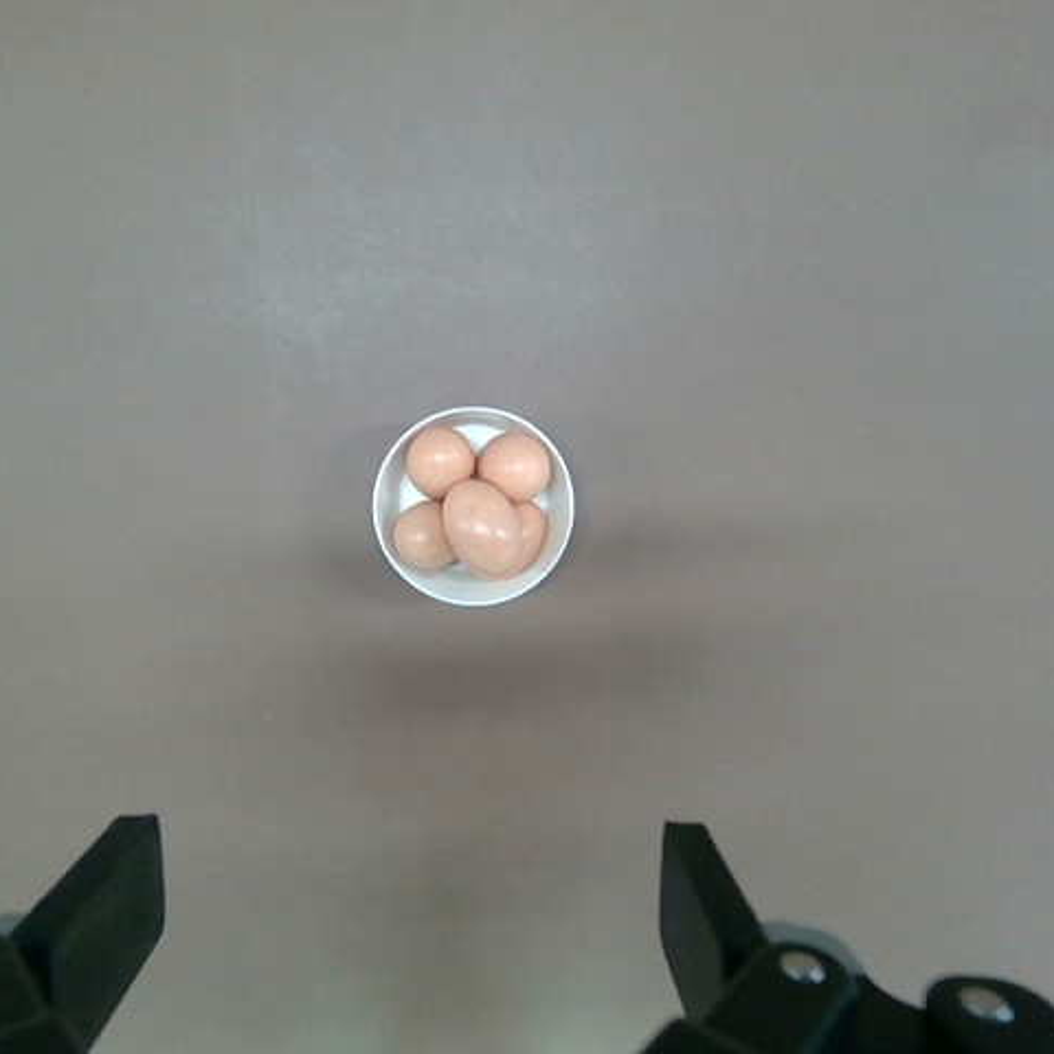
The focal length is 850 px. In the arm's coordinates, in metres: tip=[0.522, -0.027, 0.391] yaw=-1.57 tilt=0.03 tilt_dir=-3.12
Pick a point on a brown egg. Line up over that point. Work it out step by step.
Brown egg: pixel (438, 455)
Going straight down, the gripper lands at: (450, 547)
Error right in the image ~ -0.007 m
Error up in the image ~ 0.053 m
Image right, in the arm's axes = (cos(yaw), sin(yaw)) = (cos(-1.57), sin(-1.57)) = (0.001, -1.000)
Image up, in the arm's axes = (-sin(yaw), cos(yaw)) = (1.000, 0.001)
Move = error right * image right + error up * image up = -0.007 * (0.001, -1.000) + 0.053 * (1.000, 0.001) = (0.053, 0.007) m
Target = tip + move = (0.522, -0.027) + (0.053, 0.007) = (0.575, -0.020) m
Distance to move = sqrt(0.053**2 + 0.007**2) = 0.053 m
Lined up already (within 0.02 m)? 0.053 >= 0.02, so no
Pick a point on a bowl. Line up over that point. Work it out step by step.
Bowl: pixel (453, 582)
Going straight down, the gripper lands at: (450, 547)
Error right in the image ~ 0.001 m
Error up in the image ~ -0.026 m
Image right, in the arm's axes = (cos(yaw), sin(yaw)) = (cos(-1.57), sin(-1.57)) = (0.001, -1.000)
Image up, in the arm's axes = (-sin(yaw), cos(yaw)) = (1.000, 0.001)
Move = error right * image right + error up * image up = 0.001 * (0.001, -1.000) + (-0.026) * (1.000, 0.001) = (-0.026, -0.001) m
Target = tip + move = (0.522, -0.027) + (-0.026, -0.001) = (0.496, -0.028) m
Distance to move = sqrt((-0.026)**2 + (-0.001)**2) = 0.026 m
Lined up already (within 0.02 m)? 0.026 >= 0.02, so no
